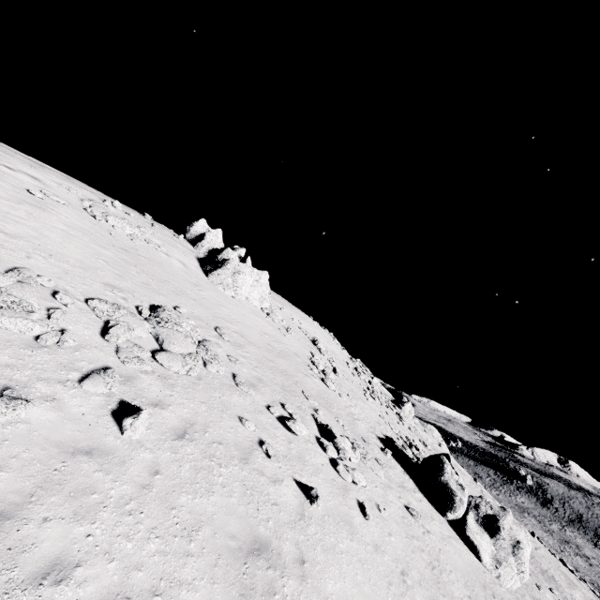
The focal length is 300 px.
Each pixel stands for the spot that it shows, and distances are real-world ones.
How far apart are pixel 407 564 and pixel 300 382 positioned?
950cm

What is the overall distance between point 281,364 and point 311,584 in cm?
1163

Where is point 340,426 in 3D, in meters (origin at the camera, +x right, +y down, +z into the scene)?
(2.27, 7.03, 16.73)

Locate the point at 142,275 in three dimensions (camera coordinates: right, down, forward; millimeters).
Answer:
(-7853, -1235, 14914)

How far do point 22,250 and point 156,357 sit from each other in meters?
6.01

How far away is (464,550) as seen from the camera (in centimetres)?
1424

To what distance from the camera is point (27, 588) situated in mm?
4055

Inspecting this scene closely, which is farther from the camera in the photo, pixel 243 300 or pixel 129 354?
pixel 243 300

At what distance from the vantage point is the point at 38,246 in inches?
442

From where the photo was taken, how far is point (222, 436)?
9.16 m

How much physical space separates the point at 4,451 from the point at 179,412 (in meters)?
3.99

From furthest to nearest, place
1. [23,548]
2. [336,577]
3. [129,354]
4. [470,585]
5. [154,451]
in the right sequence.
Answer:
[470,585], [129,354], [336,577], [154,451], [23,548]

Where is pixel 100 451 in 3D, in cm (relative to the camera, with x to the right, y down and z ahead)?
(-418, 318, 629)

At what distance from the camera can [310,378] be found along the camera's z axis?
65.6 feet

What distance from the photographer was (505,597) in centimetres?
1314

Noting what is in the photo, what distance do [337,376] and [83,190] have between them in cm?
2328

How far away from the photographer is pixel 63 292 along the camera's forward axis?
9.85 metres

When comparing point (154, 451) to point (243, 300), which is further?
point (243, 300)

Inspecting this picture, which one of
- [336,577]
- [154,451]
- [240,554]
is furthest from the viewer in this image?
[336,577]

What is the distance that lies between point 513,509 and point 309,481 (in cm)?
9755

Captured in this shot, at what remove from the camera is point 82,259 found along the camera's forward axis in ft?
40.8

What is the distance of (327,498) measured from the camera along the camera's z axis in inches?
402

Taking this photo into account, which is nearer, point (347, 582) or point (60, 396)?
point (60, 396)
